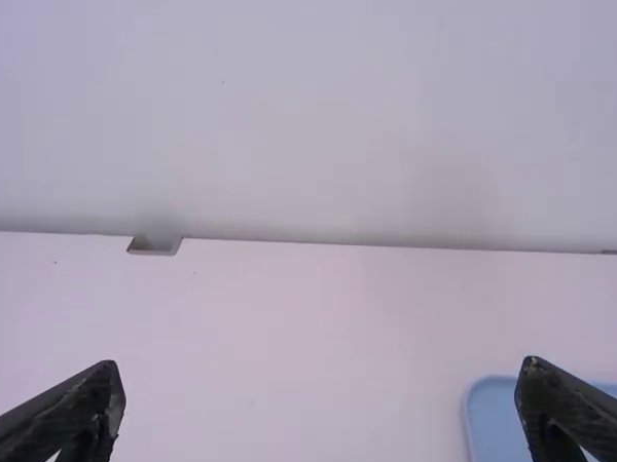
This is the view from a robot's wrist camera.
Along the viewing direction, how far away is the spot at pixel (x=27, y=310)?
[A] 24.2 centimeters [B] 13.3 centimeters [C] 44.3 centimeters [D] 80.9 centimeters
[C] 44.3 centimeters
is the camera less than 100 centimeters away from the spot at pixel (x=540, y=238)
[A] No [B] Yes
[B] Yes
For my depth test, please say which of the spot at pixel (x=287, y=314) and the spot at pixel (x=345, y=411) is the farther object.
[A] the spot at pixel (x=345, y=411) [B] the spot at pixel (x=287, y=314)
[B] the spot at pixel (x=287, y=314)
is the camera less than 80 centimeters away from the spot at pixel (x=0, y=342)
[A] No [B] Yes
[B] Yes
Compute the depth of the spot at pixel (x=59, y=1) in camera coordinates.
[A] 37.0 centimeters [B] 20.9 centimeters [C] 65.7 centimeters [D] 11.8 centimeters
[A] 37.0 centimeters
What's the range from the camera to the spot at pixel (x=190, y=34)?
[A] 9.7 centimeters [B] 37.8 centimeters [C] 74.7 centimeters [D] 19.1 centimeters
[B] 37.8 centimeters
